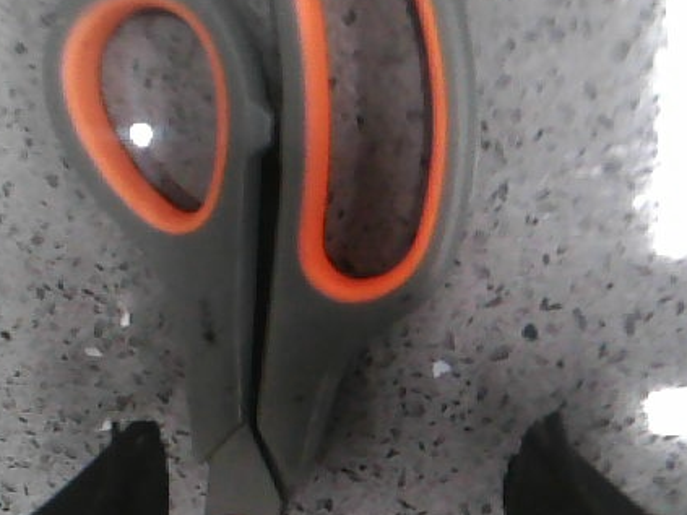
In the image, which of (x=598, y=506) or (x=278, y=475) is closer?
(x=598, y=506)

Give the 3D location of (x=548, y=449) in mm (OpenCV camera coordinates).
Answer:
(27, 26, 107)

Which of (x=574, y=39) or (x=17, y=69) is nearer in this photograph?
(x=574, y=39)

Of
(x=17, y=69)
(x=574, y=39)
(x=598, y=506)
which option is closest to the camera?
(x=598, y=506)

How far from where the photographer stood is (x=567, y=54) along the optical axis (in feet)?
0.448

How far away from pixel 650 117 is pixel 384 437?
76mm

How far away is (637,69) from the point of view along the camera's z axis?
13.5 centimetres

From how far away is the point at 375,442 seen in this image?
15.5 centimetres

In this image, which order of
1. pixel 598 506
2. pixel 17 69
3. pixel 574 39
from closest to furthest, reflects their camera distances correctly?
pixel 598 506, pixel 574 39, pixel 17 69

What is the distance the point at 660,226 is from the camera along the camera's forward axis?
0.138 meters

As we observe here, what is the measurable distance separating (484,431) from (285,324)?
4.3 cm

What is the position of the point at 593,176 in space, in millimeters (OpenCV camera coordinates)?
(43, -14, 139)

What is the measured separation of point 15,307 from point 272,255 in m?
0.059

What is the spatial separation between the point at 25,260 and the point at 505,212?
96 mm

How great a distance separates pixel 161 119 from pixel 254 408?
0.058 meters

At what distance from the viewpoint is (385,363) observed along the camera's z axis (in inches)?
6.00

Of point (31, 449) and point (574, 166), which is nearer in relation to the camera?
point (574, 166)

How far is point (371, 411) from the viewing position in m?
0.155

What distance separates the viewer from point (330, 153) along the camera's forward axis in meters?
0.147

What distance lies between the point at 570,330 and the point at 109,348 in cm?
9.1

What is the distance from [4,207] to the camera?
162 millimetres

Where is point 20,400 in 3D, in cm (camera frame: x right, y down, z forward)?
(-6.8, 3.0, 16.9)

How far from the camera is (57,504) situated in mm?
88
